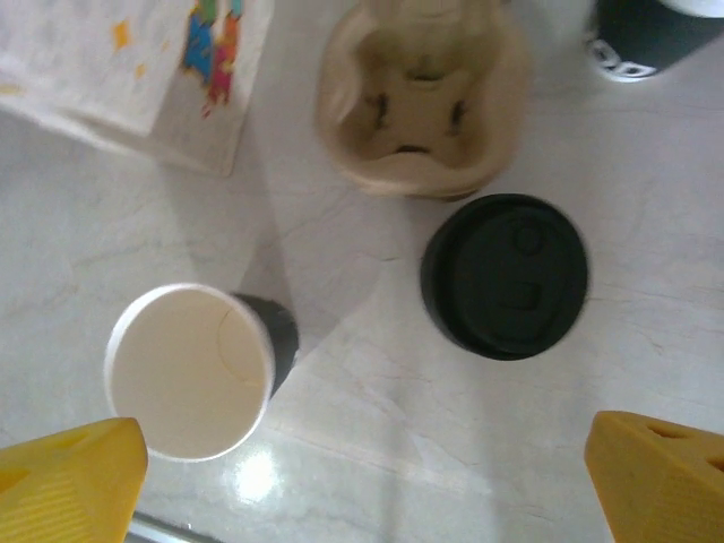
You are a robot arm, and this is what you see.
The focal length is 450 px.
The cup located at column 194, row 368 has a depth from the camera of 29.3 centimetres.
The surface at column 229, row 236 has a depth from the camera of 32.8 centimetres.
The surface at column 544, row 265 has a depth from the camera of 22.3 centimetres.
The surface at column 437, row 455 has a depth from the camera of 30.8 centimetres.
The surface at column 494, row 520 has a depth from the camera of 30.3 centimetres.
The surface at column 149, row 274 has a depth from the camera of 33.6 centimetres.
